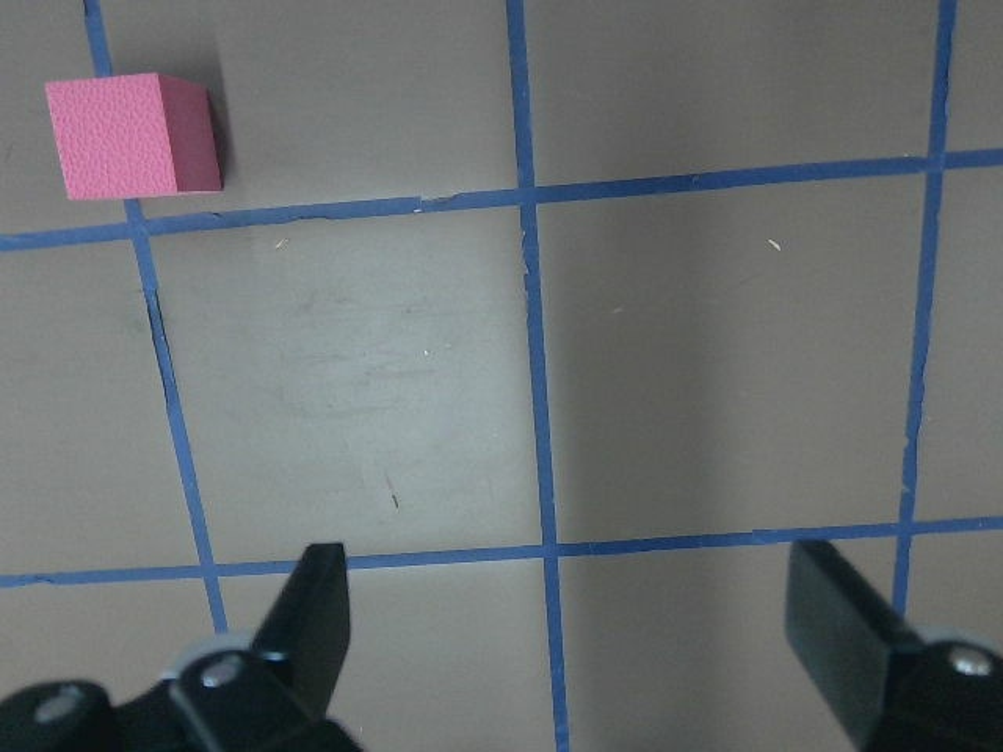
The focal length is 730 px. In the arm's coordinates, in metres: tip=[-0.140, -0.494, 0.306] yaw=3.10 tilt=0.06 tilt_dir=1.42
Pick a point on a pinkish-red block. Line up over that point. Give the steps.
Pinkish-red block: at (133, 133)
Where the gripper would land: (546, 309)
Gap right in the image ≈ -0.208 m
Gap up in the image ≈ 0.104 m
Image right, in the arm's axes = (cos(yaw), sin(yaw)) = (cos(3.10), sin(3.10)) = (-0.999, 0.042)
Image up, in the arm's axes = (-sin(yaw), cos(yaw)) = (-0.042, -0.999)
Move = gap right × image right + gap up × image up = -0.208 × (-0.999, 0.042) + 0.104 × (-0.042, -0.999) = (0.203, -0.113) m
New position = tip + move = (-0.140, -0.494) + (0.203, -0.113) = (0.063, -0.607) m
Distance to move = √(0.203² + (-0.113)²) = 0.232 m
Lined up already (within 0.02 m)? 0.232 ≥ 0.02, so no
